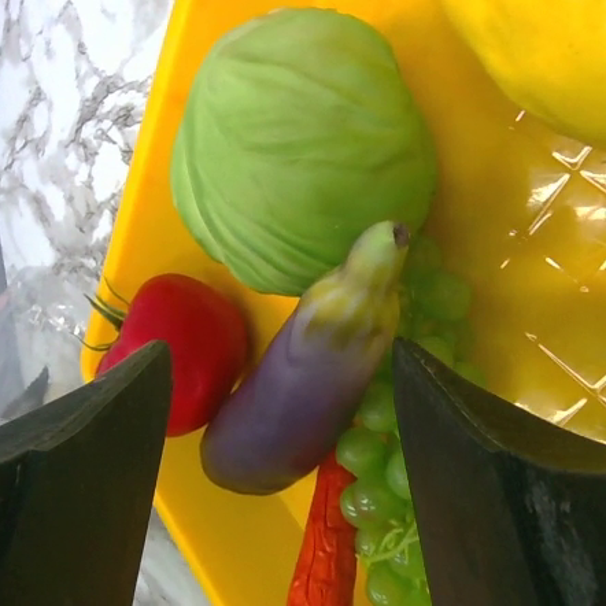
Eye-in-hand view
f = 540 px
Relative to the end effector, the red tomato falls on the left.
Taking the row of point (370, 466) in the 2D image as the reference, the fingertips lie above it.
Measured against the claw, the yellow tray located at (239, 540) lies left.
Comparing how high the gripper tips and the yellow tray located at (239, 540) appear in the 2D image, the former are higher.
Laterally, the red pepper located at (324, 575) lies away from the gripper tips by 0.6 inches right.
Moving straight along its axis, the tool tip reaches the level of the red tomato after 2.9 inches.
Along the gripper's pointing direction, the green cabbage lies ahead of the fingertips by 1.8 inches.
